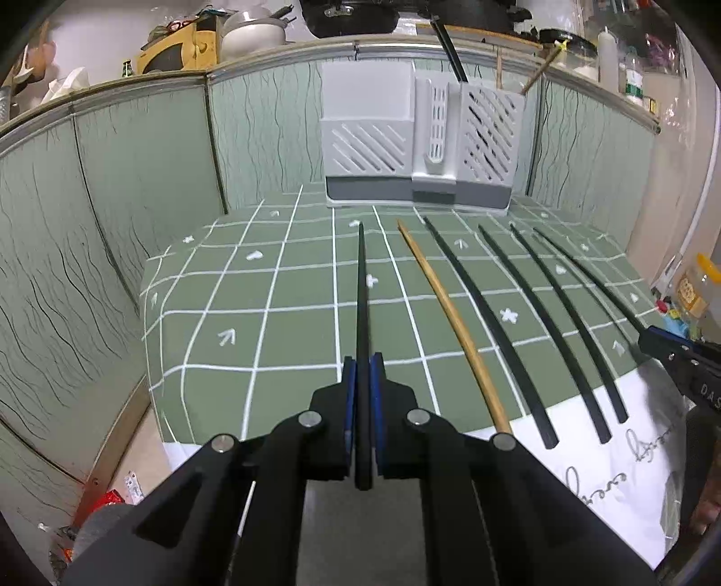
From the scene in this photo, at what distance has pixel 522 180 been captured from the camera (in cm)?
57.1

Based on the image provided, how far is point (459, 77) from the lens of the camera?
21.5cm

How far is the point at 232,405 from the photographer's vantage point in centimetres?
12.8

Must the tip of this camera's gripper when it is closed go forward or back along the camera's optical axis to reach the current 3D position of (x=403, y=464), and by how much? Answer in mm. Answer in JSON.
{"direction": "back", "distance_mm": 66}

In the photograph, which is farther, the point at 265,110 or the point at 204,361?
the point at 265,110

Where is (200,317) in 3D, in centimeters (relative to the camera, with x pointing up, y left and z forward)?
(-1.3, 11.6, 17.7)

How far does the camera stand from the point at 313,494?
95 mm

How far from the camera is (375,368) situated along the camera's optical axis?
10.7 centimetres

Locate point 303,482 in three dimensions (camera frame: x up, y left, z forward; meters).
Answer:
(-0.048, 0.015, 0.059)

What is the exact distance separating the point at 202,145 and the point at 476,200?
76.2 centimetres

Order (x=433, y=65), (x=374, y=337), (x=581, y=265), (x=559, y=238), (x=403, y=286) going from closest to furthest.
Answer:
(x=374, y=337)
(x=403, y=286)
(x=581, y=265)
(x=559, y=238)
(x=433, y=65)

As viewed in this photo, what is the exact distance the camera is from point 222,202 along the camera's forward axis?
796 mm

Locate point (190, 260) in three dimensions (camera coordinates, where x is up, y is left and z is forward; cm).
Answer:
(3.8, 16.7, 23.5)

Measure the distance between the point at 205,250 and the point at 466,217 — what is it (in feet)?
0.964

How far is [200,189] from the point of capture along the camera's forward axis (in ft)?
2.227

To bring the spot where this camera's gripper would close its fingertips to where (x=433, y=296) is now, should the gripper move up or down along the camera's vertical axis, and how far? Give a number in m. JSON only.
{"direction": "up", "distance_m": 0.036}

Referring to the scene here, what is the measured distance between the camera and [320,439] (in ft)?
0.242

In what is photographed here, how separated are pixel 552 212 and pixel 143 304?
56.4 centimetres

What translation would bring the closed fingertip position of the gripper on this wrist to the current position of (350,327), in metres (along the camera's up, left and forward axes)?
(0.017, 0.006, 0.042)

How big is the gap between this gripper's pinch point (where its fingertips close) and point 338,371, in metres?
0.022

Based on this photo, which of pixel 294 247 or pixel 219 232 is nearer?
pixel 294 247

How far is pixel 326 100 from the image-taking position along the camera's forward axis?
26.1cm

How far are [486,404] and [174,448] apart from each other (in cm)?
16.9

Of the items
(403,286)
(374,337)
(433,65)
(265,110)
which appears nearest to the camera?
(374,337)

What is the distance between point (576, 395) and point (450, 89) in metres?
0.307

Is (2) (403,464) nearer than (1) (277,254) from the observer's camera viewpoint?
Yes

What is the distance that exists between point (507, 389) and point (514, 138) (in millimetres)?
287
